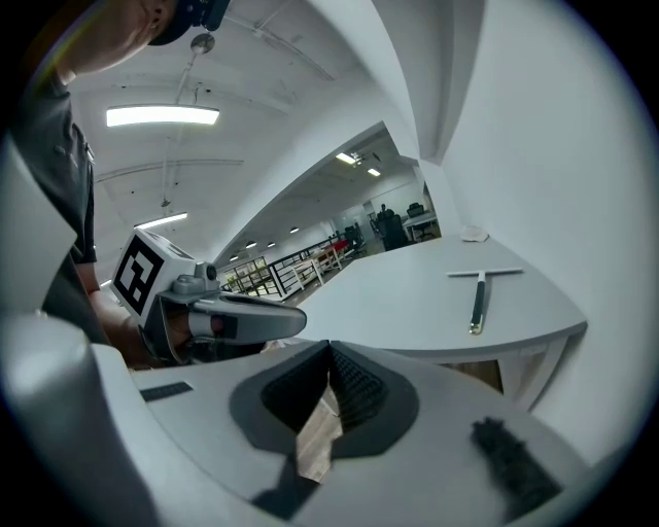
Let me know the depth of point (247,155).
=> 8.8 ft.
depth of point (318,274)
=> 12.1 ft.
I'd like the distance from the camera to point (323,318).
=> 2.0 ft.
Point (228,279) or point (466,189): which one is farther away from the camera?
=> Point (228,279).
